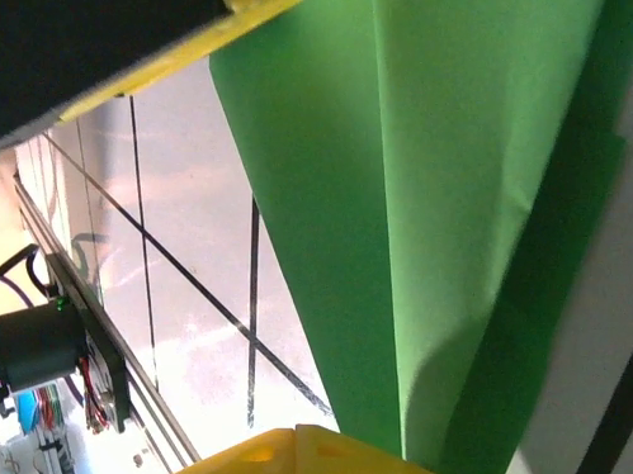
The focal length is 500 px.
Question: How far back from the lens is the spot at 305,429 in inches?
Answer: 3.3

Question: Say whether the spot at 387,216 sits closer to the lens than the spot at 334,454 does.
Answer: nope

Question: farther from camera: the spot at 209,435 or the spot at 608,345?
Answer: spot at 209,435

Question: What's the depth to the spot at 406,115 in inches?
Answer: 3.4

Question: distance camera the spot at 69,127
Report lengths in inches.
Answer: 12.2

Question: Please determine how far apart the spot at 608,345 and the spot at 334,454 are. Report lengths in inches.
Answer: 1.7

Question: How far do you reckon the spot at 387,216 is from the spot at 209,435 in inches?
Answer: 6.4

